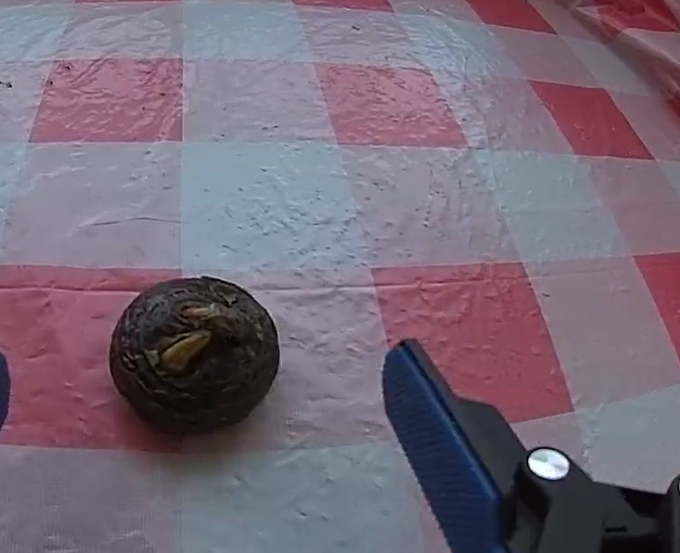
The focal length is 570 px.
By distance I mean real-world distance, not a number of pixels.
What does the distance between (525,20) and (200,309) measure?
0.958ft

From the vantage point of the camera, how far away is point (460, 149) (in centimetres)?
22.4

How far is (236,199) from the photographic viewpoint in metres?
0.182

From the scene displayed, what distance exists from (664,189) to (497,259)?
120 mm

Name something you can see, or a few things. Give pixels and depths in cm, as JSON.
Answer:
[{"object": "red-and-white checked plastic tablecloth", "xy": [200, 186], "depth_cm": 18.3}]

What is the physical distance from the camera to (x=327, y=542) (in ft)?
0.416

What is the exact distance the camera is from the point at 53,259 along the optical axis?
0.504 feet

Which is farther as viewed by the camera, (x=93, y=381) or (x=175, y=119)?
(x=175, y=119)

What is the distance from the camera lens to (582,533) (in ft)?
0.218

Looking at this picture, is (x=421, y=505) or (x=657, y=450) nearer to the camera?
(x=421, y=505)

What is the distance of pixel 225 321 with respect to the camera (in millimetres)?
128

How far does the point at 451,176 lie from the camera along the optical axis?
0.697 ft

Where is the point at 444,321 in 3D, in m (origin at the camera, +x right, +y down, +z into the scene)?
(0.032, 0.014, 0.172)

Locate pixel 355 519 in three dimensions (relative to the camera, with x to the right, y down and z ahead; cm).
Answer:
(0.6, 5.9, 13.2)

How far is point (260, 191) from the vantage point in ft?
0.614

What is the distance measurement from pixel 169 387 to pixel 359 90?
0.159 meters

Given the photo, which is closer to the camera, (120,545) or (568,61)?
(120,545)

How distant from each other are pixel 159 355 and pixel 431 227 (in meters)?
0.106
